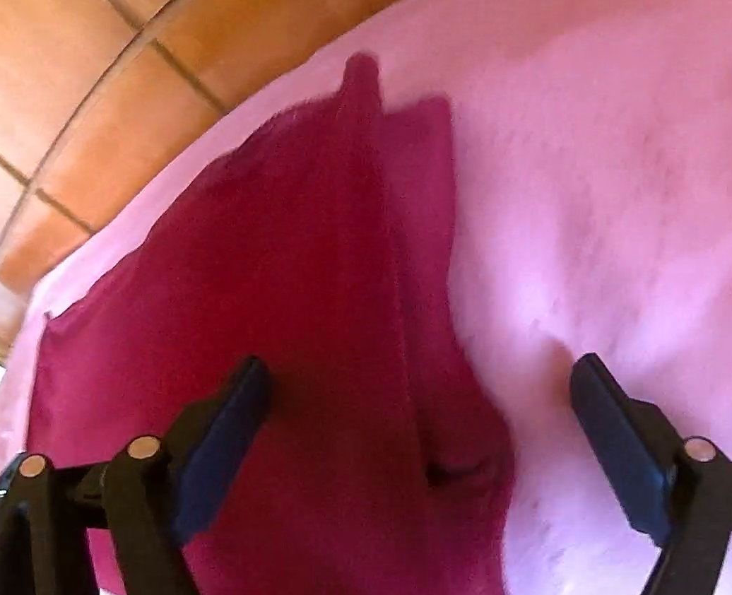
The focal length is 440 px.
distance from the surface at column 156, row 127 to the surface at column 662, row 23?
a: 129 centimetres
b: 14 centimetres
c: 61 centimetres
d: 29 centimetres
c: 61 centimetres

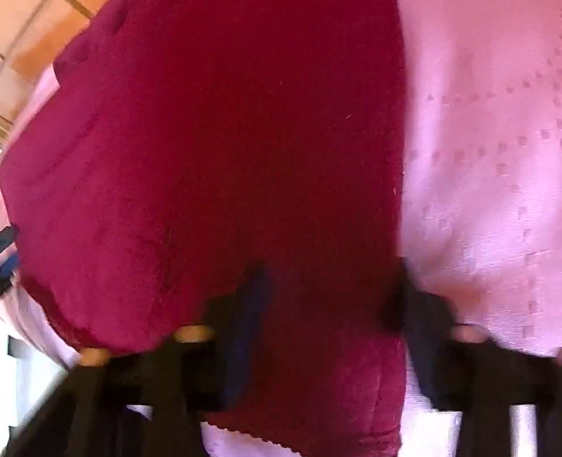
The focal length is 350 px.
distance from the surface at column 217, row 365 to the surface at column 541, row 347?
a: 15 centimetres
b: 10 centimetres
b: 10 centimetres

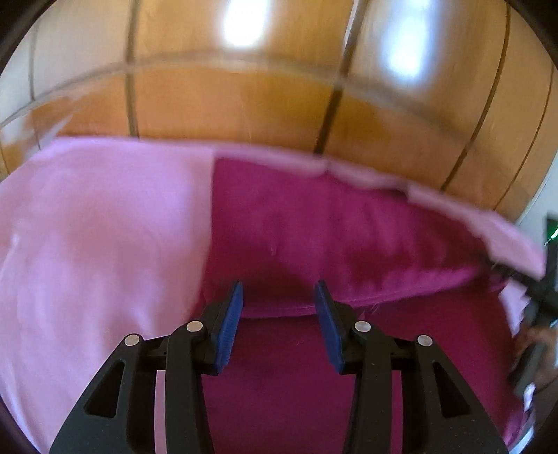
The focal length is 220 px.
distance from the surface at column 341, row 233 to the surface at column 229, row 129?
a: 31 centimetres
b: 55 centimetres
a: 31 centimetres

